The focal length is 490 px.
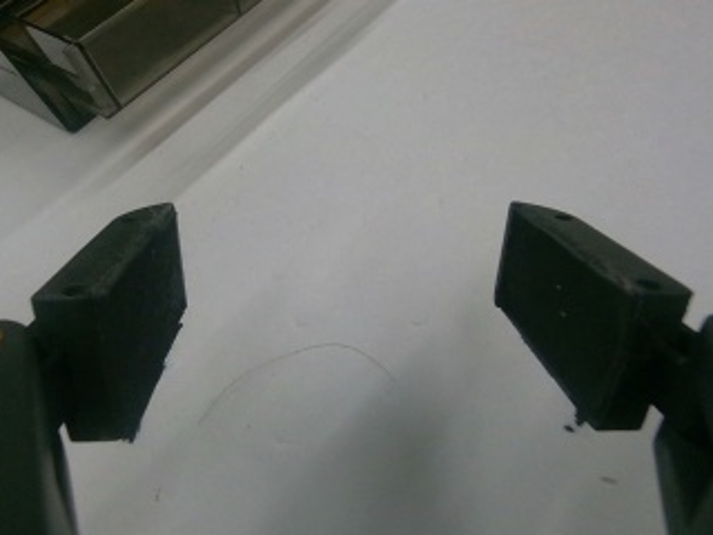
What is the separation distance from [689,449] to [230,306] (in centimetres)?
12.7

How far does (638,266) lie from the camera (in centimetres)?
8.3

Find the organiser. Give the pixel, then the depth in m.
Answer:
(105, 50), 0.175 m

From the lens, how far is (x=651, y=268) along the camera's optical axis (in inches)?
3.24

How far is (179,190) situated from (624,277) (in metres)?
0.174

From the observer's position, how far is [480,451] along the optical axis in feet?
0.401

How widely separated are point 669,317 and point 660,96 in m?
0.141

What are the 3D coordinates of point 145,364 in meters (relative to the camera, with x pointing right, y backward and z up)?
(-0.040, -0.088, -0.018)

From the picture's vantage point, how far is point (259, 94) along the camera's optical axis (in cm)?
23.3

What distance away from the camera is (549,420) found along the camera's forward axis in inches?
4.89

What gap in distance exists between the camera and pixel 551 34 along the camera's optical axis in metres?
0.216

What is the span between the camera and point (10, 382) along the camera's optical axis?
6.1 centimetres

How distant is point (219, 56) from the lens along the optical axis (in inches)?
10.31

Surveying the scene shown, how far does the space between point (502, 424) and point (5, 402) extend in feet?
0.355

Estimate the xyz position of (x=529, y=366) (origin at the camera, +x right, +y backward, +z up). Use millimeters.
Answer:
(46, -133, -26)

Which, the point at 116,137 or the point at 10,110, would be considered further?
the point at 10,110

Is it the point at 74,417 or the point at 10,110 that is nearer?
the point at 74,417

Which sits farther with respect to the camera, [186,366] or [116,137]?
[116,137]
